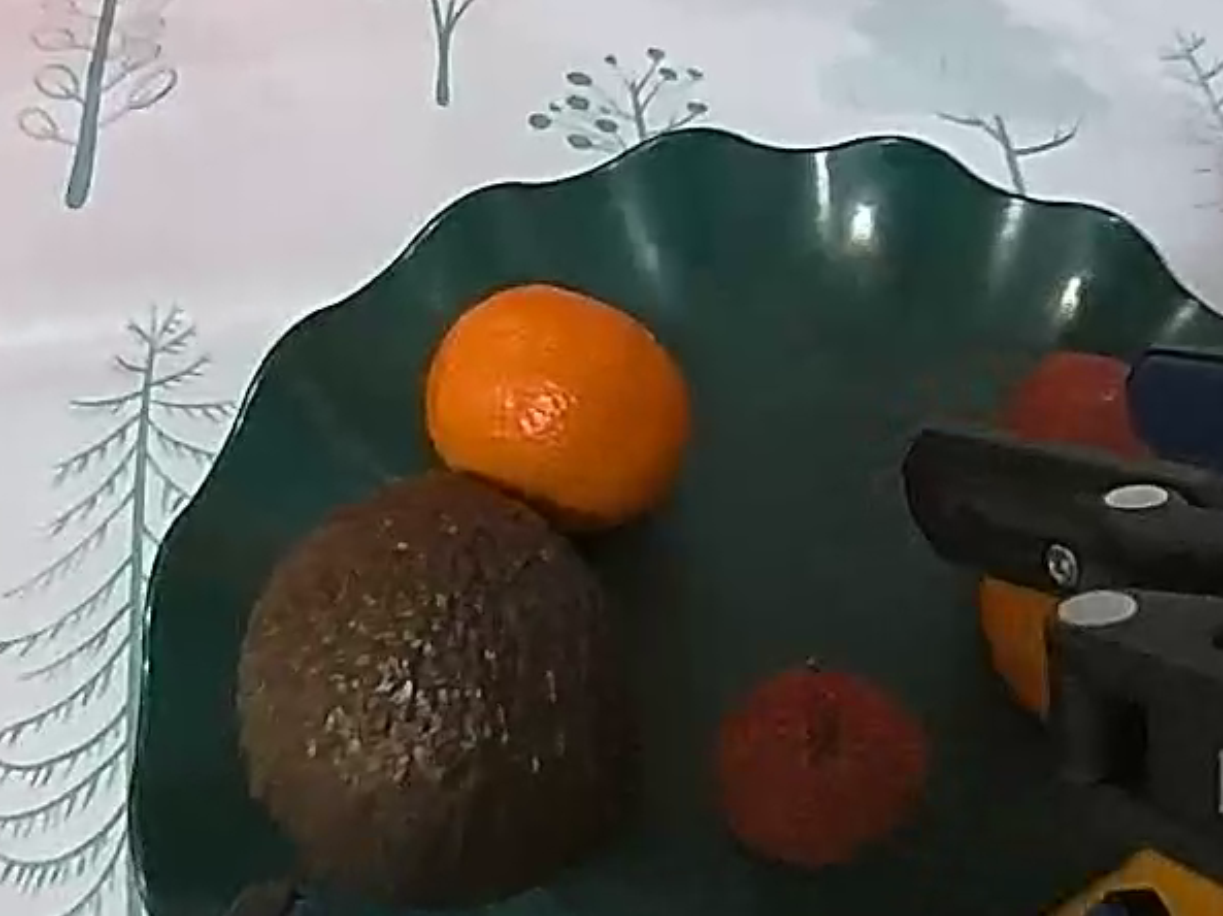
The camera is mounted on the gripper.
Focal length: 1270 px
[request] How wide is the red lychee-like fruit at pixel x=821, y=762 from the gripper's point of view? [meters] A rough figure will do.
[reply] I'd say 0.03m.
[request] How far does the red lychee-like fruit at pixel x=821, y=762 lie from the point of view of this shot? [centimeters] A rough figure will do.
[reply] Looks like 19cm.
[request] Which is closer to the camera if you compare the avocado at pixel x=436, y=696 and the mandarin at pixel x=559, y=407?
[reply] Going with the avocado.
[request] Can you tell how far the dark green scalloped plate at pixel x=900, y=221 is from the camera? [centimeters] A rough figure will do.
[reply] Its depth is about 25cm.
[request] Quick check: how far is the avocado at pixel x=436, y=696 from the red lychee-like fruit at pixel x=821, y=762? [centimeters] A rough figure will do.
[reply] Roughly 6cm.
